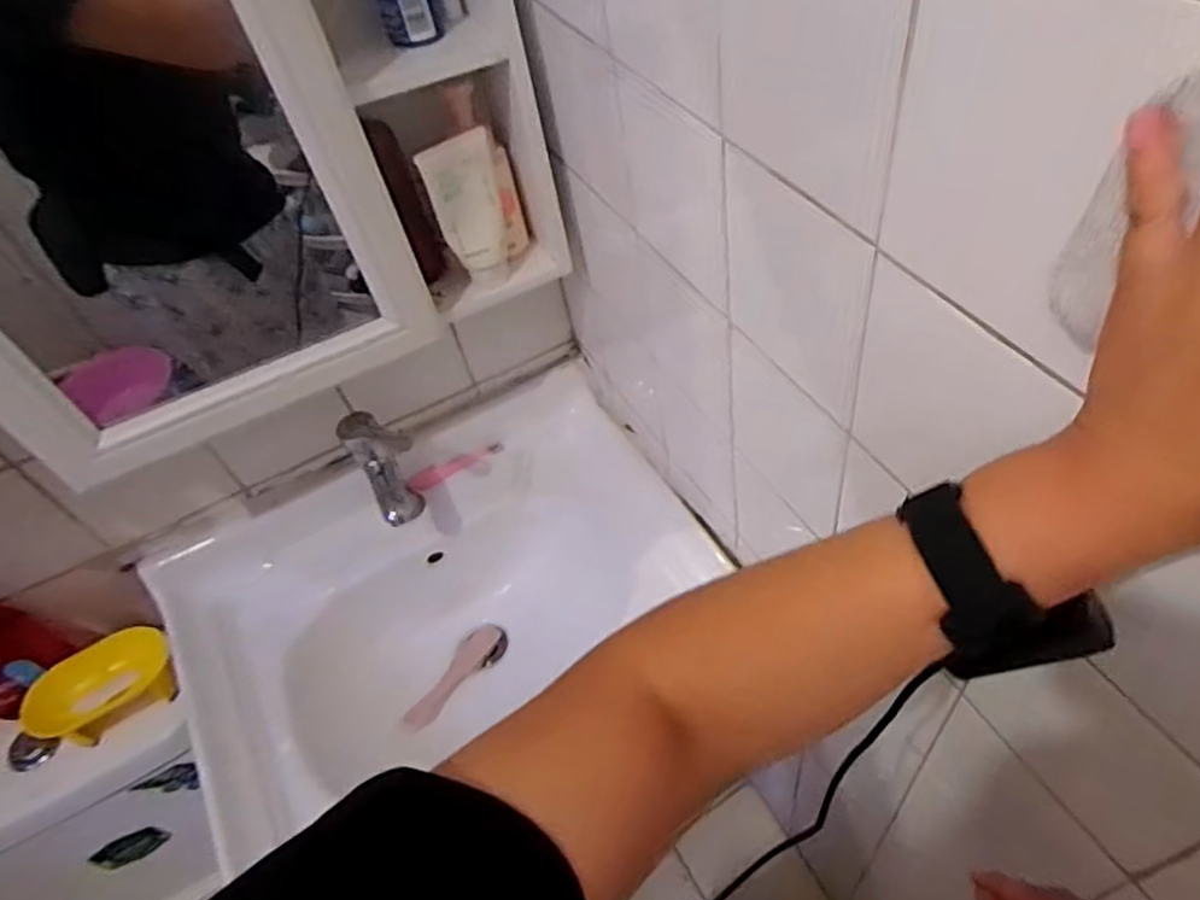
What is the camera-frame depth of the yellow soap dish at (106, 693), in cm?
88.9
